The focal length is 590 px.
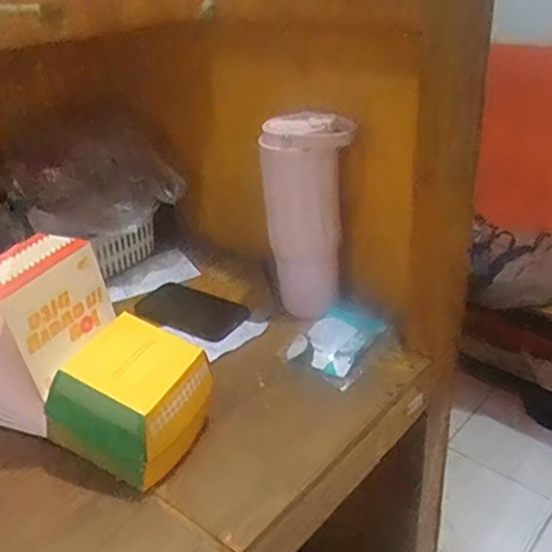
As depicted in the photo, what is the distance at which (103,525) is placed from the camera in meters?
0.487

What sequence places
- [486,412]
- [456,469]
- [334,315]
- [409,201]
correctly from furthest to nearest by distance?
[486,412]
[456,469]
[334,315]
[409,201]

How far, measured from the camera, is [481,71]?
21.00 inches

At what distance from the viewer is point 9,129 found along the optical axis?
0.789 meters

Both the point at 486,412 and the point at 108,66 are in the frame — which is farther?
the point at 486,412

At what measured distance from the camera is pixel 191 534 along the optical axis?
0.475m

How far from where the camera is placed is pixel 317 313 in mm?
706

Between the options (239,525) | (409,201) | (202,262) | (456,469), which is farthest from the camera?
(456,469)

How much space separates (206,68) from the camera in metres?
0.761

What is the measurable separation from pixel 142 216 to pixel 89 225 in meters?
0.075

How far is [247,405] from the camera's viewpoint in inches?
24.08

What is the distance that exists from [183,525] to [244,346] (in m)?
0.245

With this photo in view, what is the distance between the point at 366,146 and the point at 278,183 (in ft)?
0.423

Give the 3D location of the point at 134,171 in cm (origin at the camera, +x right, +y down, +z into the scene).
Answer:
(-19.6, -14.6, 81.2)

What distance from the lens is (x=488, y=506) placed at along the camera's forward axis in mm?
1495

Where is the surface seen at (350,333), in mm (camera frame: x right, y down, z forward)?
(86, 67, 675)

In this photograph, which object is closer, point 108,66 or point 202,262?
point 108,66

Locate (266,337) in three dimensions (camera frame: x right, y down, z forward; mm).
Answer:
(-11, 73, 701)

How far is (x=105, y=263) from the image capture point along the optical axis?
82.7 cm

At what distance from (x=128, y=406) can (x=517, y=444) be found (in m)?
1.520

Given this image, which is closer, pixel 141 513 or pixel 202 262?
pixel 141 513

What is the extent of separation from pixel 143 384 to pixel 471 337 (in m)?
1.246

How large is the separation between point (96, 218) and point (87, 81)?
0.596ft
